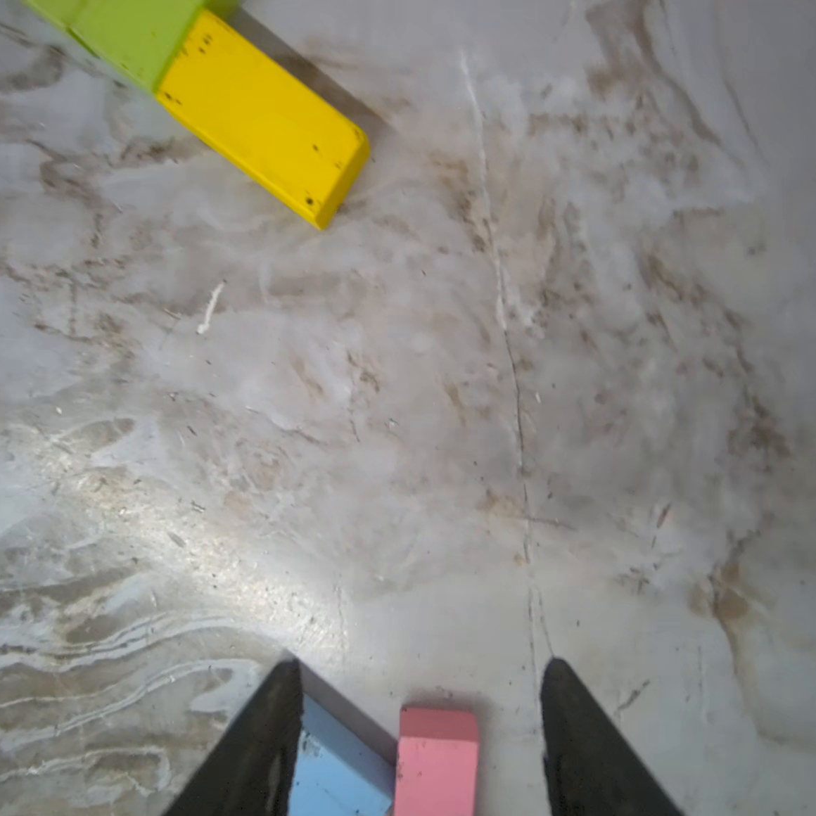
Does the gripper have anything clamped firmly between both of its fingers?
No, nothing is clamped between both fingers.

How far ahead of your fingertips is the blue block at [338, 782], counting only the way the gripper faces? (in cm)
3.3

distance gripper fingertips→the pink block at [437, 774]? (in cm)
9.9

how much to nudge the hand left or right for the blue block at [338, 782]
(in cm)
left by 3.1

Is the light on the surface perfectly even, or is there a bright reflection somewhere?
It is uneven, with a bright reflection on the left side of the surface.

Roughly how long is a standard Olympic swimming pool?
An Olympic swimming pool is 50 metres long.

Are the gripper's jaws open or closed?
The gripper is open, with a wide gap between its two jaws.

